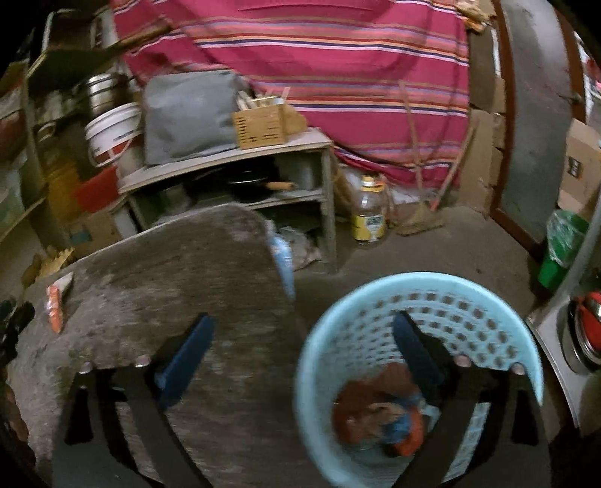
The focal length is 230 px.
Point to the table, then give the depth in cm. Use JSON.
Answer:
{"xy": [169, 270], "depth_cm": 31.1}

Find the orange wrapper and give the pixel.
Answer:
(55, 308)

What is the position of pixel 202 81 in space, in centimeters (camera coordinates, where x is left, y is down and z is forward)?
(33.6, -55.7, 58.2)

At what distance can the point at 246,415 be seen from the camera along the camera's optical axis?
0.472 ft

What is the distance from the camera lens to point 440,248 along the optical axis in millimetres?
1028

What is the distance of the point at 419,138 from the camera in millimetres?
1059

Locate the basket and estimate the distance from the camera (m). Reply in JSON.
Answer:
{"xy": [432, 289], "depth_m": 0.241}

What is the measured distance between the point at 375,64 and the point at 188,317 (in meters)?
1.219

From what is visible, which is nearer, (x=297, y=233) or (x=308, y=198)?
(x=308, y=198)

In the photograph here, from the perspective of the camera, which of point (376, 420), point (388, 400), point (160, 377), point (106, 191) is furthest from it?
point (106, 191)

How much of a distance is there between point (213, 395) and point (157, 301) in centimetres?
16.5

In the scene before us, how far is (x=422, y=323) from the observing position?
0.893 ft

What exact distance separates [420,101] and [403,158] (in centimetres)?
35.4

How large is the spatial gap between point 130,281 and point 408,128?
1.305m

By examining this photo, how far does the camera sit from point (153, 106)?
1.978 ft

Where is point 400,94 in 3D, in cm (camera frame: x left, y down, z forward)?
(-50.8, -77.9, 92.1)

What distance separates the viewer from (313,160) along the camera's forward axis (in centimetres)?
73.7

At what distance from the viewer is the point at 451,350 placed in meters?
0.254

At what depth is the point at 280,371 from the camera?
17.7cm

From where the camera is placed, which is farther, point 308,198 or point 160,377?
point 308,198
